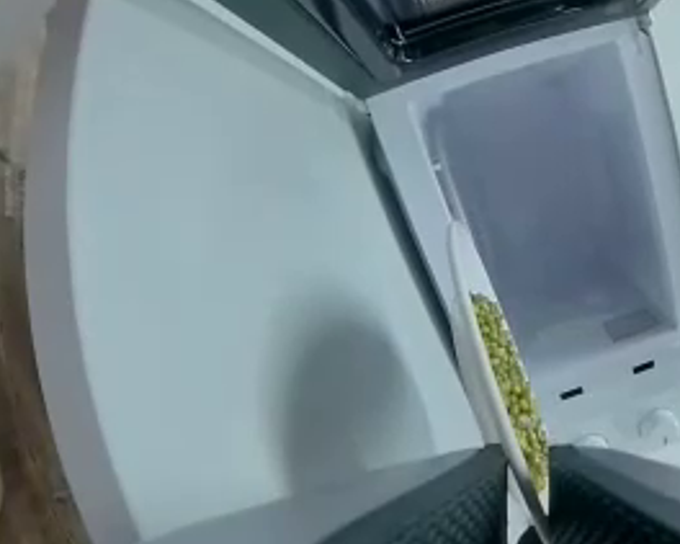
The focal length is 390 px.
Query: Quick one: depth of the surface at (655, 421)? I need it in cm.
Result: 27.3 cm
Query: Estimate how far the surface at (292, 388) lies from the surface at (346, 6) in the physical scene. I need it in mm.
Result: 165 mm
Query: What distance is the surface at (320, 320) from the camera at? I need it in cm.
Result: 18.4 cm
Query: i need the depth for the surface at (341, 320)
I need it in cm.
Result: 20.2 cm
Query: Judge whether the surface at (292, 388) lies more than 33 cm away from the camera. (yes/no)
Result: No
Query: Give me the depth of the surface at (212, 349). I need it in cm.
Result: 12.2 cm
